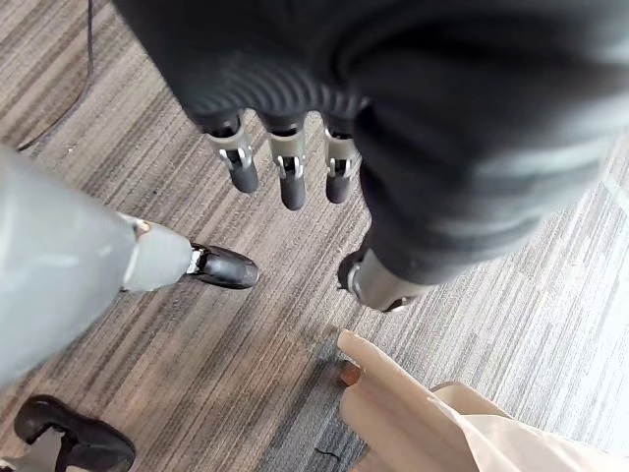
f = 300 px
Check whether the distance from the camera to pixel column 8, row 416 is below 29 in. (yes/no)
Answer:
Yes.
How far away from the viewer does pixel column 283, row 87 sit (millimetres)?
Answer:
70 mm.
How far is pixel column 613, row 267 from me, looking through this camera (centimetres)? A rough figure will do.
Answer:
108 cm.
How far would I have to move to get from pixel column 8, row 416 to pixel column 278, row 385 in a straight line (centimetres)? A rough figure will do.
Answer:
41 cm.
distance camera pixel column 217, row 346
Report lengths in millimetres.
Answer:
541 mm.
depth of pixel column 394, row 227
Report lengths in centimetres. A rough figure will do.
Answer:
7 cm.
